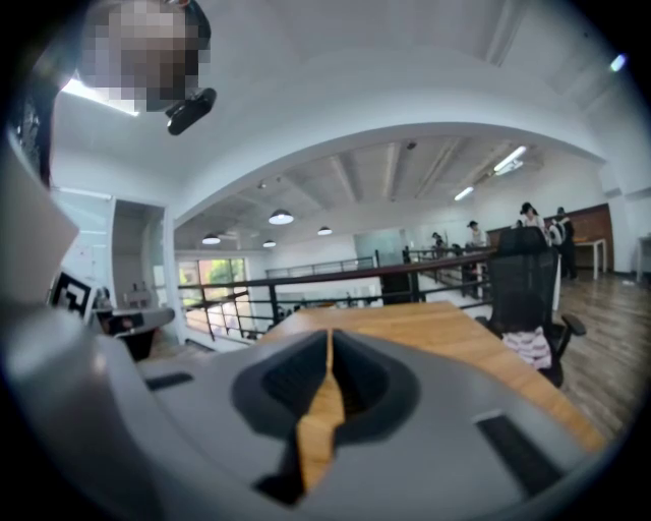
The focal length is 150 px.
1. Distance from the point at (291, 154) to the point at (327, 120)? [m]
roughly 0.478 metres
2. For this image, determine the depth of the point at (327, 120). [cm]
roughly 118.6 centimetres
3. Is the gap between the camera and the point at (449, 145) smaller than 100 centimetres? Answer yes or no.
no
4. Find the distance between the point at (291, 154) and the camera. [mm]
roughly 1272 millimetres
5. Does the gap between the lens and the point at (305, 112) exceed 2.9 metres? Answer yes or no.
no
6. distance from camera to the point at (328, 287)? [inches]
roughly 251.0 inches
